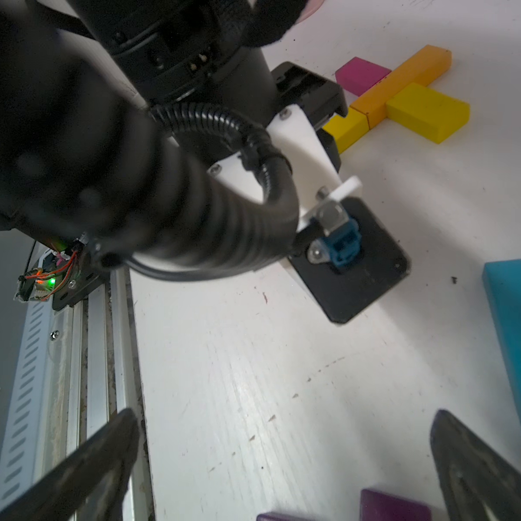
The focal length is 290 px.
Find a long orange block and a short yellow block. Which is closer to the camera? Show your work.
Long orange block: pixel (421, 69), depth ≈ 26.0 cm
Short yellow block: pixel (430, 113), depth ≈ 23.1 cm
Comparison: 23.1 < 26.0
Closer: short yellow block
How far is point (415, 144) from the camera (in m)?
0.238
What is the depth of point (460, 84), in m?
0.251
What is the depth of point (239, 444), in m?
0.177
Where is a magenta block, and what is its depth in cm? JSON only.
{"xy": [360, 74], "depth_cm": 29.8}
